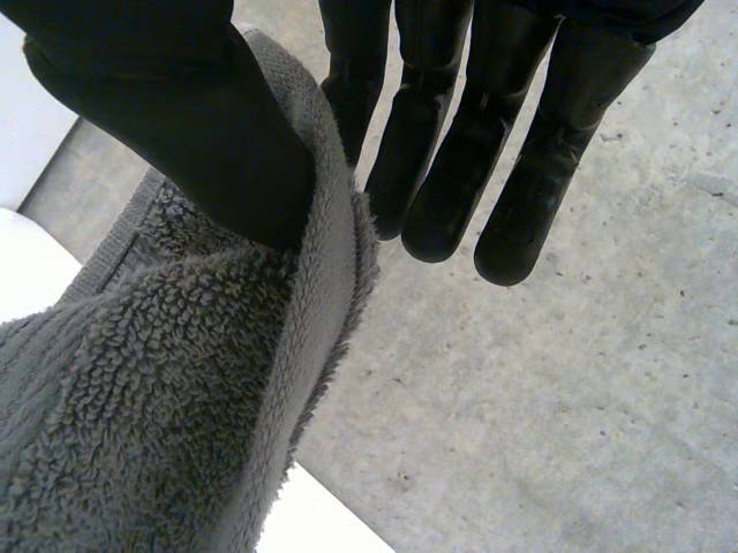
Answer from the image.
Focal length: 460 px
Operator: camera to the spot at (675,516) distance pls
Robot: 48.0 cm
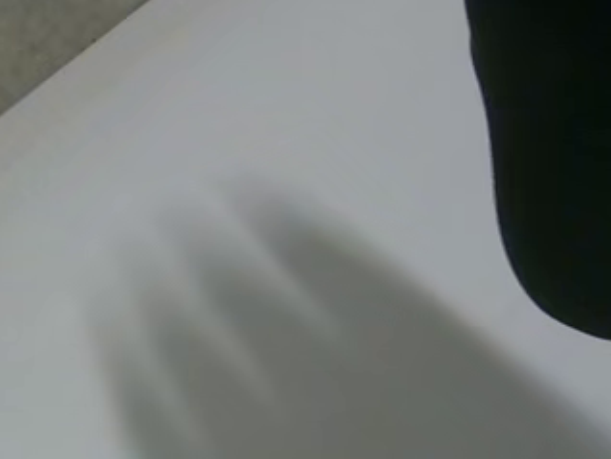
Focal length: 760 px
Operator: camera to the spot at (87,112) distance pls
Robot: 51.3 cm
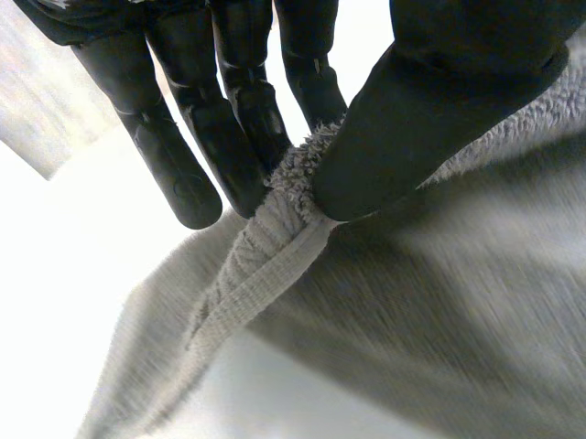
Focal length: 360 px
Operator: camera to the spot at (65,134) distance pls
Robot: 62.0 cm
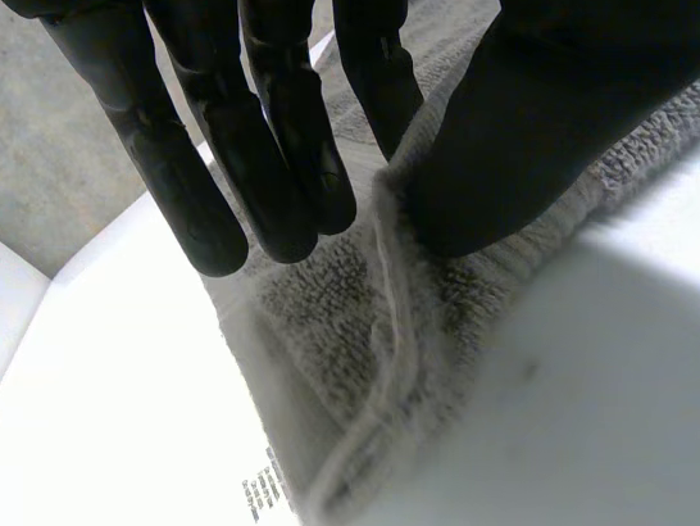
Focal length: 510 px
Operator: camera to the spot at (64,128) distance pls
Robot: 58.5 cm
